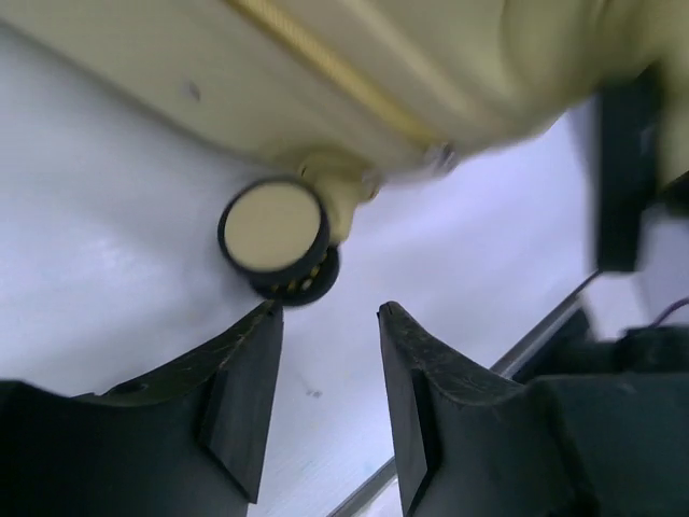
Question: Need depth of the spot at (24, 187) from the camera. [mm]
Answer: 188

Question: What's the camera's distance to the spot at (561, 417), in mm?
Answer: 35

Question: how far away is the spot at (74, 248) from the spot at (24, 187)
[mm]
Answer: 33

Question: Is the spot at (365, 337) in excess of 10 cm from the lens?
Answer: Yes.

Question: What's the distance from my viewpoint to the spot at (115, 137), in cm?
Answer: 21.8

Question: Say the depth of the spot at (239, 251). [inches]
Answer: 7.8

